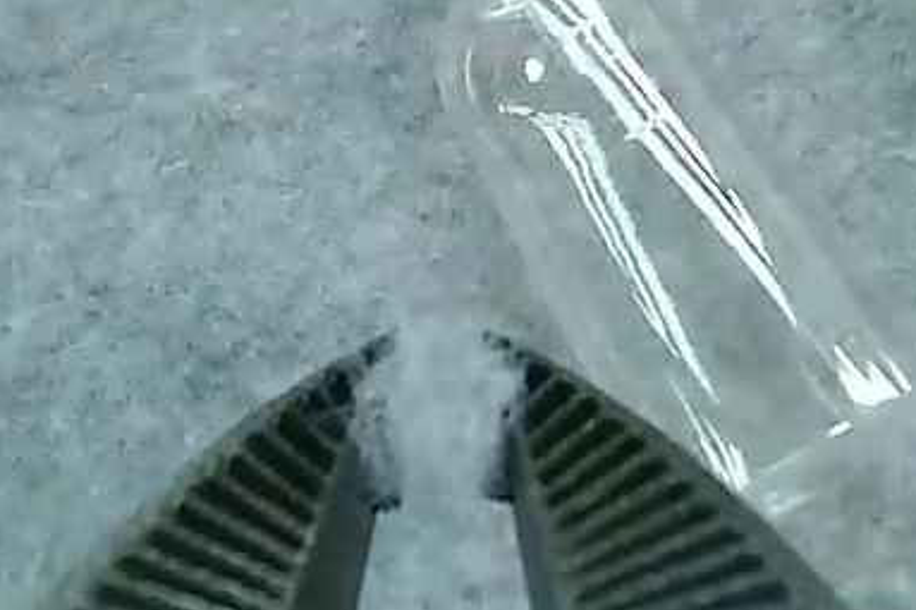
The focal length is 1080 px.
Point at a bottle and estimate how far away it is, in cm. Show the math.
Pixel: (694, 290)
Edges: (532, 278), (733, 127)
Size in pixels = sqrt((733 - 532)**2 + (278 - 127)**2) = 251 px
True size ~ 4.7 cm
Distance = focal length * true size / size in pixels = 1080 * 4.7 / 251 = 20.2 cm
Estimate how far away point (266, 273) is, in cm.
20.1
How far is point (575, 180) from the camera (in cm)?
20.0
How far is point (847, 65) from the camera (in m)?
0.201
